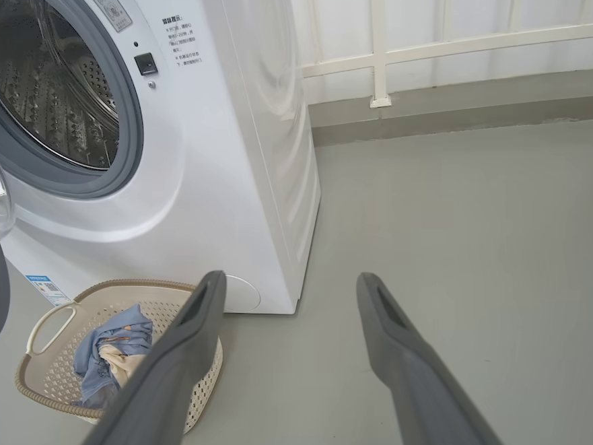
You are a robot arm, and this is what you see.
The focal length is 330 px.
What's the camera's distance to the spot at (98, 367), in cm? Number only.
46.2
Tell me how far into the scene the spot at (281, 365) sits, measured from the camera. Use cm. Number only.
53.3
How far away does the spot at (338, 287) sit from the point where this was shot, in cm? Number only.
64.3
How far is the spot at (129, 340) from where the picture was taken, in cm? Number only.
48.5
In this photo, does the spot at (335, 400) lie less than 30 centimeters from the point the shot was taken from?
no
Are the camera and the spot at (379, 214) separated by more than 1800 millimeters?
no
